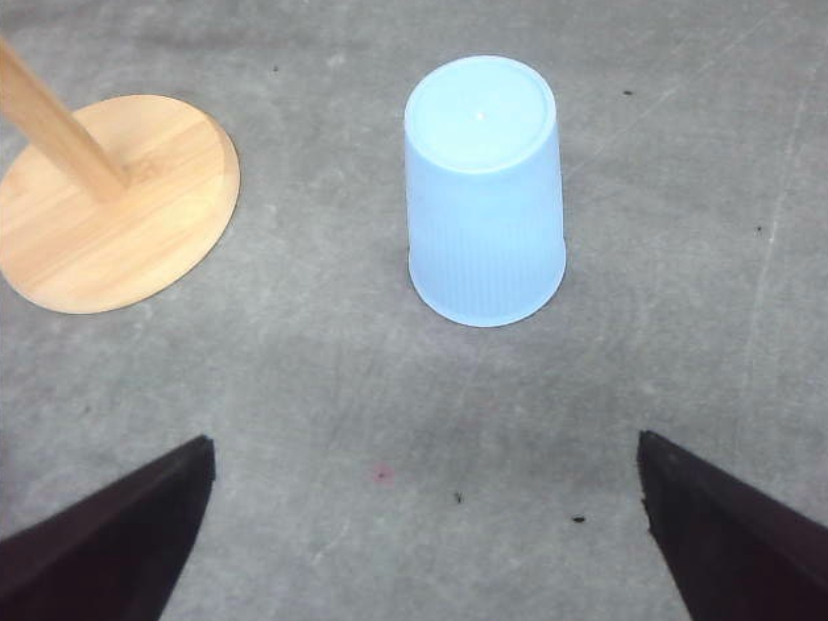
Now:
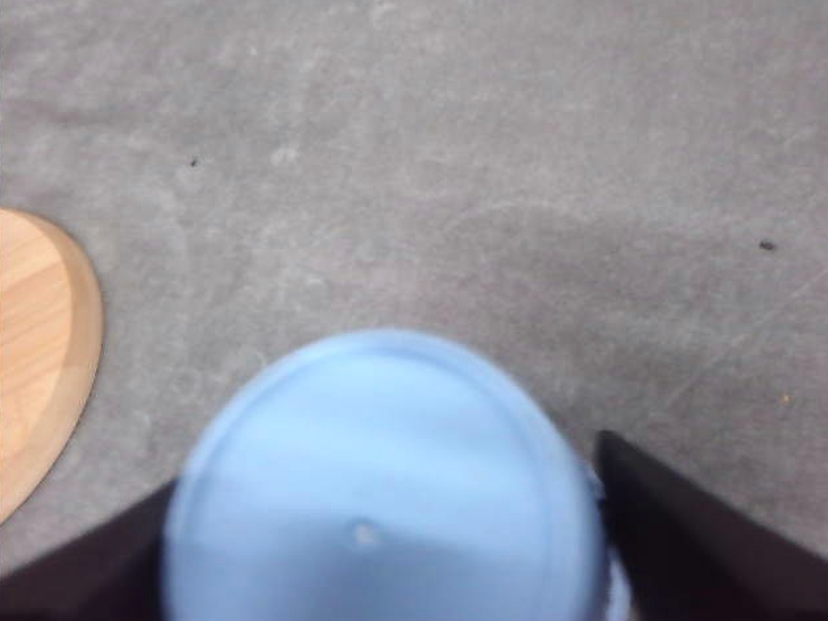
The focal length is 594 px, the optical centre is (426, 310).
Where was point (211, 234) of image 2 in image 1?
[295, 108]
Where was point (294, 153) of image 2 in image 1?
[342, 59]
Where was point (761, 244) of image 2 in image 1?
[624, 92]
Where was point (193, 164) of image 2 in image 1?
[275, 69]
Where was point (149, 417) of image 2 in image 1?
[275, 207]
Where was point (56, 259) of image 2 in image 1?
[202, 118]
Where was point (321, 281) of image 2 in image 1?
[370, 129]
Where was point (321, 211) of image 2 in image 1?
[364, 91]
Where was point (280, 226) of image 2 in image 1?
[339, 101]
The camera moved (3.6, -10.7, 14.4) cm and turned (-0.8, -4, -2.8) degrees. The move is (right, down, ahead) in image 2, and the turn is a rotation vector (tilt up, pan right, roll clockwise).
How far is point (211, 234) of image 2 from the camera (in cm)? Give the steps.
Same point in image 1: (295, 108)
Lens distortion: small
Corrected for the turn = (295, 108) rotated by (0.8, 4, 2.8) degrees = (347, 96)
Disparity in y = 96 - 234 = -138 px
Pixels from centre = 96 - 310 = -214 px
Depth = (focal length · move down - pixels from centre · move ahead) / disparity = (594 · (-10.7) - (-214) · 14.4) / (-138) = (-6355.8 - (-3081.6)) / (-138) = -3274.2 / (-138) = 23.7 cm
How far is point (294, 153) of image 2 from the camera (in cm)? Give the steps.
Same point in image 1: (342, 59)
Lens distortion: small
Corrected for the turn = (342, 59) rotated by (0.8, 4, 2.8) degrees = (396, 48)
Disparity in y = 48 - 153 = -105 px
Pixels from centre = 48 - 310 = -262 px
Depth = (focal length · move down - pixels from centre · move ahead) / disparity = (594 · (-10.7) - (-262) · 14.4) / (-105) = (-6355.8 - (-3772.8)) / (-105) = -2583 / (-105) = 24.6 cm
